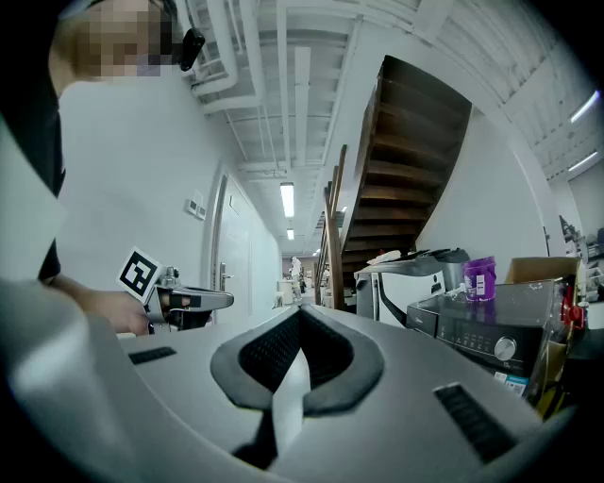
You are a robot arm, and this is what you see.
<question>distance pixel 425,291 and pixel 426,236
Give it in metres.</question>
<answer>Approximately 1.42 meters</answer>
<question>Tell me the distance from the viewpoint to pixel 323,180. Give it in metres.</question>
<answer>Approximately 2.04 meters</answer>
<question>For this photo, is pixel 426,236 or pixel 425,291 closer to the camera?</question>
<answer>Pixel 425,291</answer>
